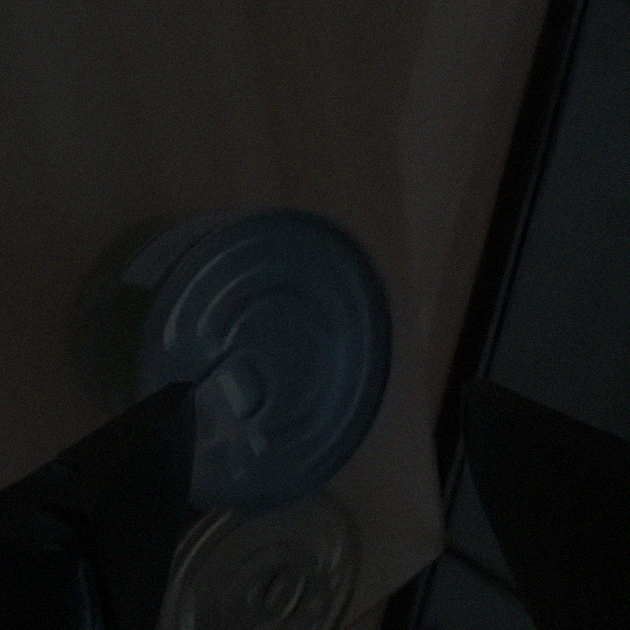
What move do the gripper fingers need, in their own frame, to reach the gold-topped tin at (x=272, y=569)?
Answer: The fingertips need to go 0.006 meters left, 0.105 meters down and 0.066 meters forward.
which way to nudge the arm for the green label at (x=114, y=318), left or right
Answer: That's left.
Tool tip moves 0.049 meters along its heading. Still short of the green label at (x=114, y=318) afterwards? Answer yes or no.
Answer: Yes
